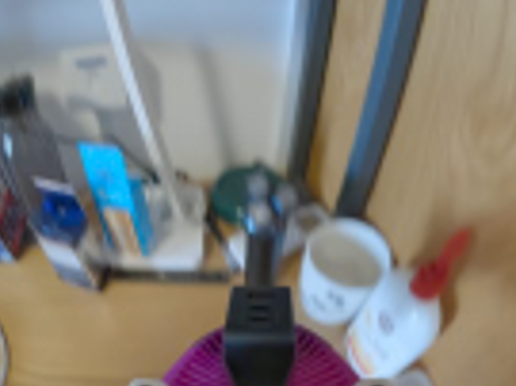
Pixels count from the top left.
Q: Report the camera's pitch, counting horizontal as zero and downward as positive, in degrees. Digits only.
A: 41
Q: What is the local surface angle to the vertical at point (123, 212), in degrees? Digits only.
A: 1
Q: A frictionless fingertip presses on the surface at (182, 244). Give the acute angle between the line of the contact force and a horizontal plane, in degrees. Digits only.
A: 82
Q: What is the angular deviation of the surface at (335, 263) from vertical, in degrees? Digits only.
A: 84
